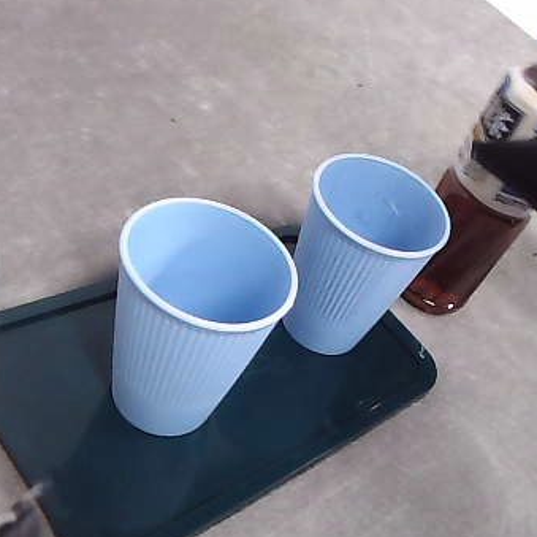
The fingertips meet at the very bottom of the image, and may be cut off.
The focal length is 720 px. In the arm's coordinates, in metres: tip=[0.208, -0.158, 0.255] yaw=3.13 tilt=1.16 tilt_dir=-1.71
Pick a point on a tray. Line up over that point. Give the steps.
Tray: pixel (129, 493)
Where the gripper would land: below the image
Gap right in the image ≈ -0.031 m
Gap up in the image ≈ 0.138 m
Image right, in the arm's axes = (cos(yaw), sin(yaw)) = (cos(3.13), sin(3.13)) = (-1.000, 0.012)
Image up, in the arm's axes = (-sin(yaw), cos(yaw)) = (-0.012, -1.000)
Move = gap right · image right + gap up · image up = -0.031 · (-1.000, 0.012) + 0.138 · (-0.012, -1.000) = (0.029, -0.138) m
New position = tip + move = (0.208, -0.158) + (0.029, -0.138) = (0.237, -0.296) m
Distance to move = √(0.029² + (-0.138)²) = 0.141 m
Lined up before the move (within 0.02 m)? 0.141 ≥ 0.02, so no
